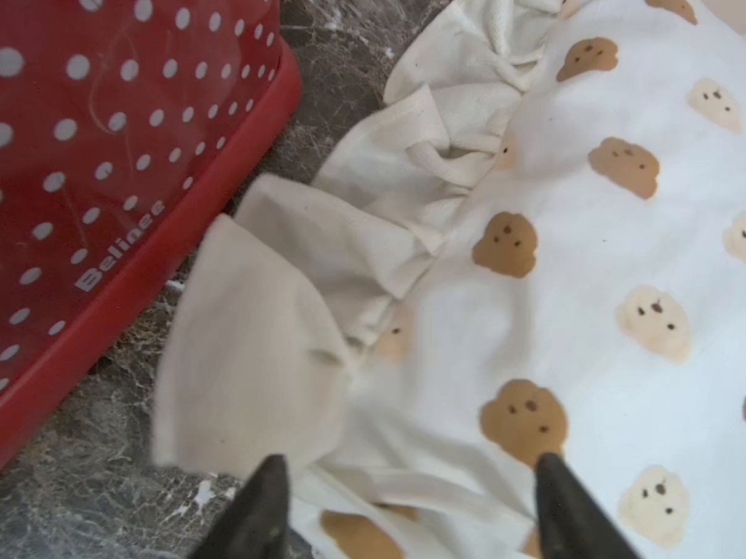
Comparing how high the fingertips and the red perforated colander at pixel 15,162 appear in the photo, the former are lower.
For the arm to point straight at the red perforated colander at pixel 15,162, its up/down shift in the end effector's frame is 2.3 in up.
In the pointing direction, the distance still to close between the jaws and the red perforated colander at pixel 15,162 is 1.5 in.
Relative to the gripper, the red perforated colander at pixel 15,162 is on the left.
